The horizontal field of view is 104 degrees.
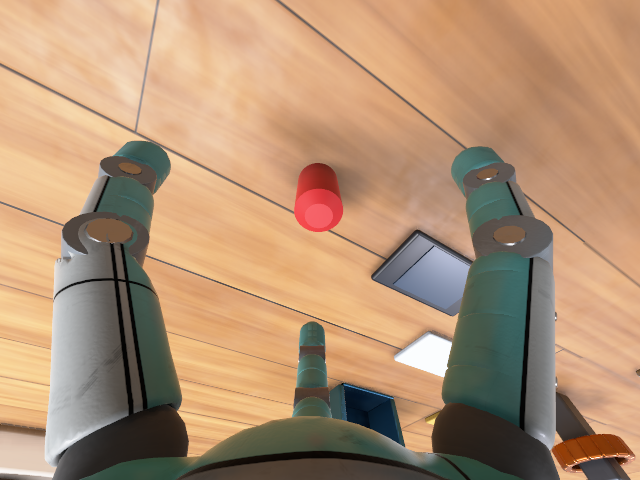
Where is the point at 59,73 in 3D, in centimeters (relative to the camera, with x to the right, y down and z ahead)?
(-18.5, -11.8, 17.7)

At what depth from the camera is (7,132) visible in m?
0.198

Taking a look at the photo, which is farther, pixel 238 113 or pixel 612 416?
pixel 612 416

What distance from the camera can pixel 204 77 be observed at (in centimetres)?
18.0

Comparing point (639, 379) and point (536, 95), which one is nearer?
point (536, 95)

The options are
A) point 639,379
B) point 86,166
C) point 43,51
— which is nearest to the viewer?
point 43,51

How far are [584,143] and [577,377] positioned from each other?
47.8 cm

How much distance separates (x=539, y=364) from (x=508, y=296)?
0.56 inches

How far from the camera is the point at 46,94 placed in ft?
0.603

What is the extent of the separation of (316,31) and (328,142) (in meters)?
0.072

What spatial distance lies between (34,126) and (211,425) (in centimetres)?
61.2

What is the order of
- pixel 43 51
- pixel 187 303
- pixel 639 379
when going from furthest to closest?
pixel 639 379
pixel 187 303
pixel 43 51

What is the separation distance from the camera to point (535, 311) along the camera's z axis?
0.052m

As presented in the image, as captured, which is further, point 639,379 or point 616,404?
point 616,404

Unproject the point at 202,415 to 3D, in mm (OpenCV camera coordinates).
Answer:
(-245, 366, 518)

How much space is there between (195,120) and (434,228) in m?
0.241

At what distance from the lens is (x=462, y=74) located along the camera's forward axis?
182 millimetres

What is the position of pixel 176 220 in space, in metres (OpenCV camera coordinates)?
(-0.143, -0.019, 0.248)

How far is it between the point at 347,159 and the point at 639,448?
1204 mm

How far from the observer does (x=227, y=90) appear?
0.606 ft

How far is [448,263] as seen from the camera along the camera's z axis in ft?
0.895

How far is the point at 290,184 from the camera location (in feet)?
0.749

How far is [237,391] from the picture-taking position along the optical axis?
0.460 meters
